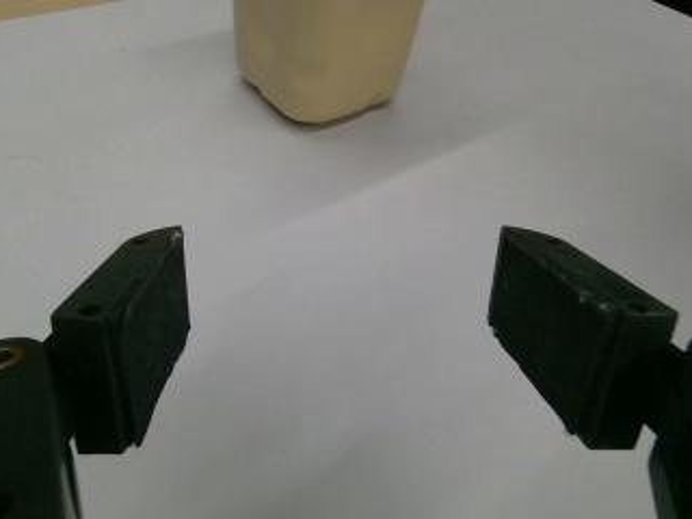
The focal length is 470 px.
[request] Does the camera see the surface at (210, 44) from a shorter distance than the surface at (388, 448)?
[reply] No.
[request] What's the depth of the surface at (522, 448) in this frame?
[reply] 6.7 in.
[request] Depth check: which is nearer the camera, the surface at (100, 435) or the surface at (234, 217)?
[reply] The surface at (100, 435).
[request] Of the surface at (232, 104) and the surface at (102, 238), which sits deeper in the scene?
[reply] The surface at (232, 104).
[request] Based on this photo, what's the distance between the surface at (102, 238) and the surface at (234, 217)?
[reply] 2.3 in.
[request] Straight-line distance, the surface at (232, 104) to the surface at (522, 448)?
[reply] 9.0 in.
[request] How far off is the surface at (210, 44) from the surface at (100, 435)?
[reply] 11.9 in.
